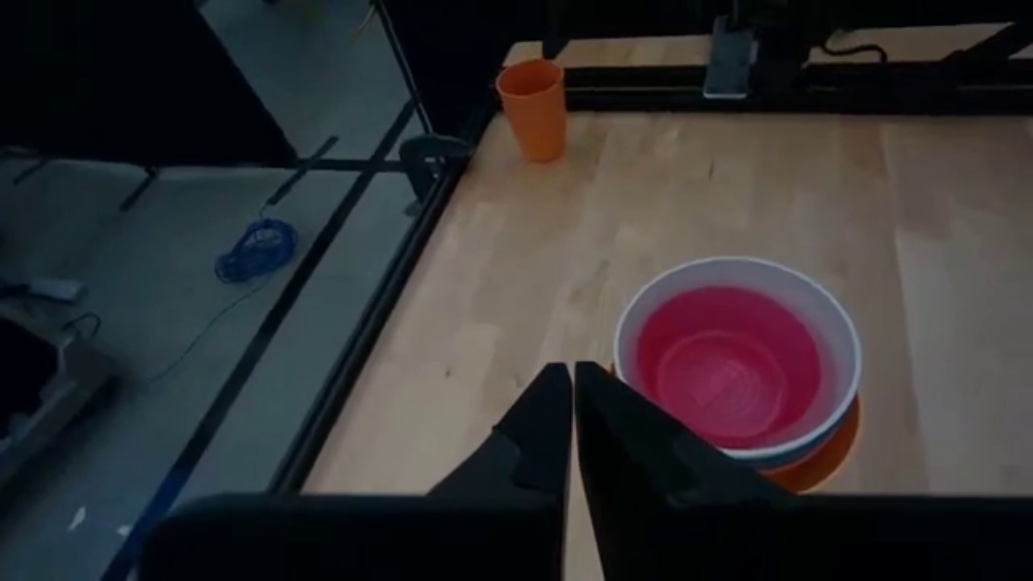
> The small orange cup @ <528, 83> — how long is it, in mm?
around 118 mm
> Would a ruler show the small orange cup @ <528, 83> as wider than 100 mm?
Nope
